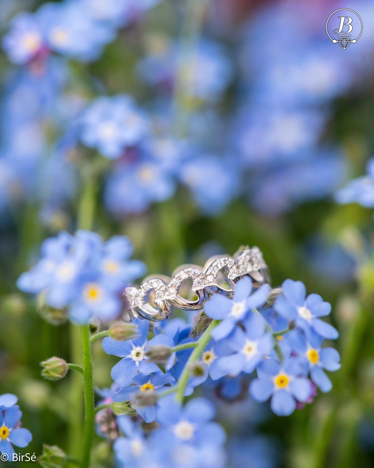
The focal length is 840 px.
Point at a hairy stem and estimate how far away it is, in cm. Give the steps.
Location: (194, 358)
Edges: (177, 399), (213, 320)
Size in pixels = sqrt((213 - 177)^2 + (399 - 320)^2) = 87 px
Physical size ≈ 1.2 cm
Depth = focal length * physical size / size in pixels = 840 * 1.2 / 87 = 11.6 cm
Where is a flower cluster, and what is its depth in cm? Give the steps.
Location: (83, 275)
Edges: (18, 280), (143, 271)
Size in pixels = sqrt((143 - 18)^2 + (280 - 271)^2) = 125 px
Physical size ≈ 1.7 cm
Depth = focal length * physical size / size in pixels = 840 * 1.7 / 125 = 11.4 cm
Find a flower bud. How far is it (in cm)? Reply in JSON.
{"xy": [50, 311], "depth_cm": 12.3}
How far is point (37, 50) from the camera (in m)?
0.177
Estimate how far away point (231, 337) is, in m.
0.114
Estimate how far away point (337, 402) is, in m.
0.159
